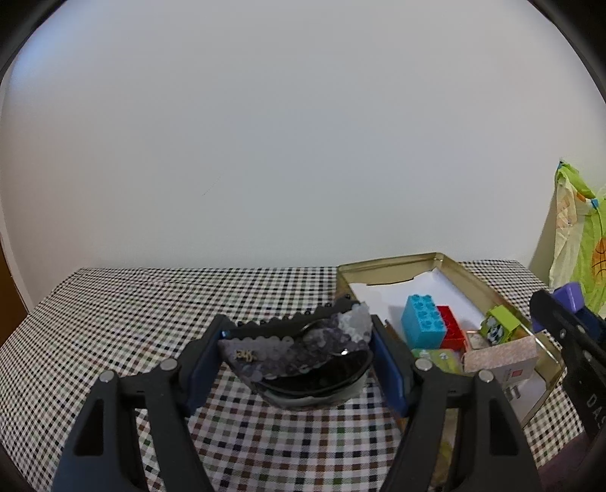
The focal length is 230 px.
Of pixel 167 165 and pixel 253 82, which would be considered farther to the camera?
pixel 167 165

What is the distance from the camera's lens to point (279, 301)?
32.3cm

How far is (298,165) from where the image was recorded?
34.3 centimetres

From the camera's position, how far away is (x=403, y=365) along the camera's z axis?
69mm

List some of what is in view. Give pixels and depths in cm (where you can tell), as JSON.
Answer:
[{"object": "checked tablecloth", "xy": [133, 303], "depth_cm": 31.0}, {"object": "blue building brick", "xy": [422, 322], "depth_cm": 20.7}, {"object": "flat green packet", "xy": [439, 358]}, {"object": "red brick", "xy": [451, 327], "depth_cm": 20.8}, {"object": "pinkish speckled box", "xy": [502, 360]}, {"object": "sequined hair clip", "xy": [303, 348], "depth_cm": 8.3}]

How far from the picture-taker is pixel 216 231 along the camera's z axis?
1.374ft

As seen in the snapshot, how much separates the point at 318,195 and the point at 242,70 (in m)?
0.252

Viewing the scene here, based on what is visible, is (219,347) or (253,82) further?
(253,82)

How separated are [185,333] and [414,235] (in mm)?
376

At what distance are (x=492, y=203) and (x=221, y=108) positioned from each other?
50.3 cm

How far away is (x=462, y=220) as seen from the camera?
1.086 ft

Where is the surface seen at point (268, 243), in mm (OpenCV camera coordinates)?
(-54, -24, 409)

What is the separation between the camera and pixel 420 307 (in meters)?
0.229

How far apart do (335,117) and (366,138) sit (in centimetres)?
5.6

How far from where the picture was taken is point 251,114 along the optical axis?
316mm

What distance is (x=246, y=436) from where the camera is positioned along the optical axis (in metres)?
0.148

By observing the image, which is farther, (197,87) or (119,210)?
(119,210)

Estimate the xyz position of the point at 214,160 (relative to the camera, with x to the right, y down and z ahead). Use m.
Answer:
(-0.147, -0.169, 0.361)
